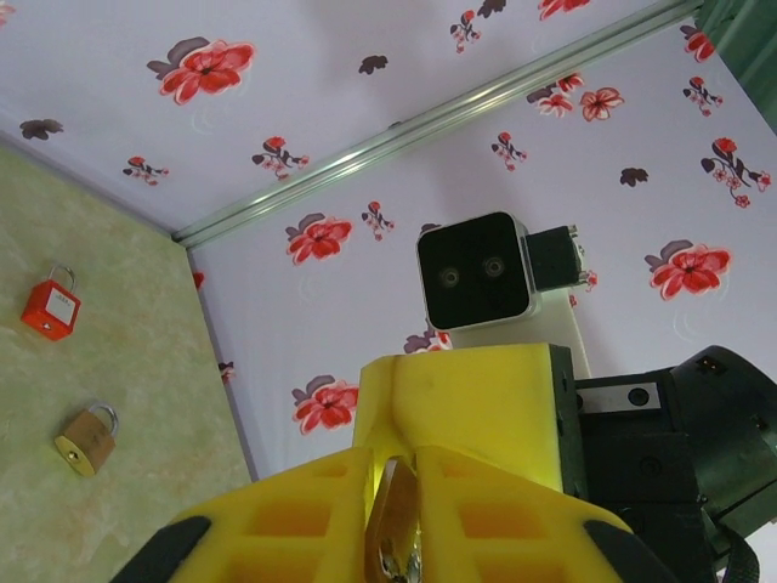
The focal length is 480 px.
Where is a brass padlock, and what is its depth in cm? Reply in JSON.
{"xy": [85, 443], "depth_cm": 41.9}
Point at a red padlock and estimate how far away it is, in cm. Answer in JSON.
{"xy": [52, 304], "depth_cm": 44.8}
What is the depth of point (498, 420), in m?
0.095
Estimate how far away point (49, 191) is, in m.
0.542
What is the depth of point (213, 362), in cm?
73.9
